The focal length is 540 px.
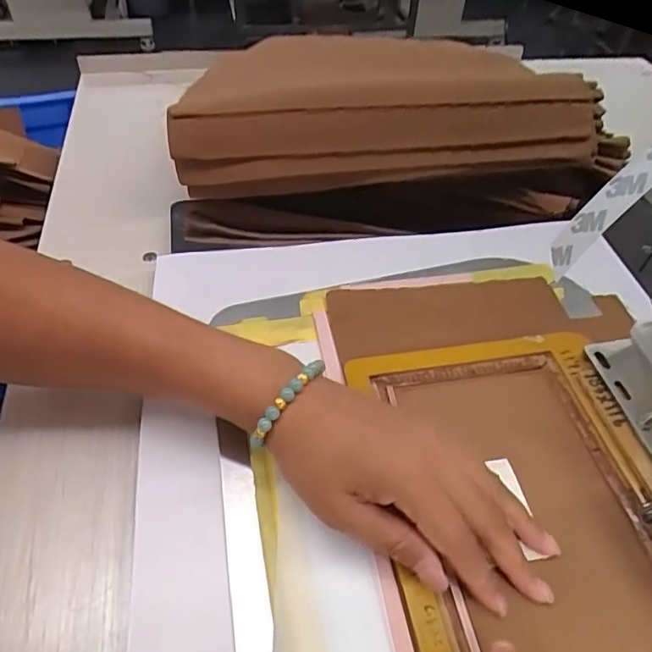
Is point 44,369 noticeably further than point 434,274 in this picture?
No

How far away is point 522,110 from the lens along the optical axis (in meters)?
0.469

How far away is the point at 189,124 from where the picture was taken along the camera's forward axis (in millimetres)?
455

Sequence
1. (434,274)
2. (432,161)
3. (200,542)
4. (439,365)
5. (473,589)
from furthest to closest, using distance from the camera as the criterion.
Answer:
(432,161) → (434,274) → (439,365) → (200,542) → (473,589)

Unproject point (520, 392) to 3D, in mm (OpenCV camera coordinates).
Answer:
(131, 45, 362)

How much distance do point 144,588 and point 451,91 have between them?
0.492 meters

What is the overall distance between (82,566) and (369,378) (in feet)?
0.650

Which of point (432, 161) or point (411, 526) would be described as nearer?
point (411, 526)

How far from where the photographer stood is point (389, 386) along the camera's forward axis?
1.175 ft

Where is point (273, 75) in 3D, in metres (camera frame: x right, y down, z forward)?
(-0.047, -0.223, 0.479)

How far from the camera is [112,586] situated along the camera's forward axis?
283mm

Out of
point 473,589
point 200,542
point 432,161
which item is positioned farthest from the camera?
point 432,161

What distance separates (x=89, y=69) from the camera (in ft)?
2.291

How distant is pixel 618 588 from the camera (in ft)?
0.941

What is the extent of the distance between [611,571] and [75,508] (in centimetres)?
30.0

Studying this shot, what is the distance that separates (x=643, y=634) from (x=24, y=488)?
1.138 feet

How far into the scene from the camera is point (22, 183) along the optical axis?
1.801 ft

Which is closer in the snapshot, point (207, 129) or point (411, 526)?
point (411, 526)

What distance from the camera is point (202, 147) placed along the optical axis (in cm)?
45.5

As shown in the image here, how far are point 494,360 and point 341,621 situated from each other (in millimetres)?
200

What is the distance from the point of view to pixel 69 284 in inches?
12.09

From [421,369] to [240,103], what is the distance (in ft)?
0.881

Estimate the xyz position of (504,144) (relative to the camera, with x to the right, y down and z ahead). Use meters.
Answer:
(0.158, -0.161, 0.478)
